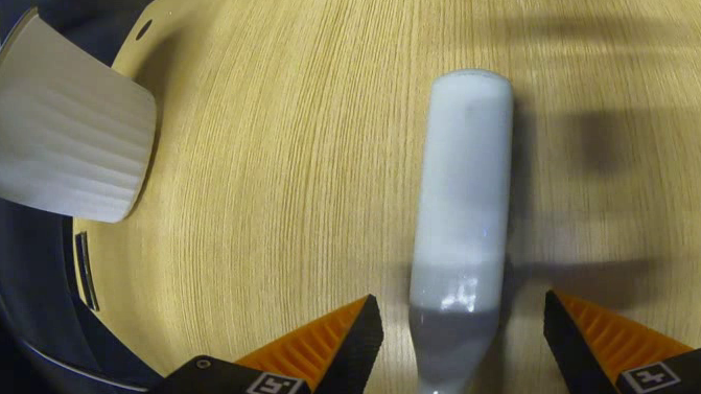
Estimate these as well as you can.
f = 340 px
Operator: Pick the farther one: the point at <306, 304> or the wooden desktop near <698, 194>.
Options: the point at <306, 304> | the wooden desktop near <698, 194>
Robot: the point at <306, 304>
Operator: What's the spatial distance between the point at <667, 66> and the point at <306, 304>?
Options: 0.279 metres | 0.046 metres | 0.153 metres | 0.084 metres
Robot: 0.279 metres
Operator: what is distance of the point at <364, 12> to the camera
Options: 0.110 metres | 0.223 metres
Robot: 0.223 metres
Operator: How far is the point at <304, 68> from me, looking through this camera?
Options: 0.135 metres | 0.237 metres
Robot: 0.237 metres
Operator: Where along the depth axis is the point at <327, 275>, counting from the camera?
Options: 0.197 metres | 0.634 metres | 0.354 metres
Robot: 0.197 metres
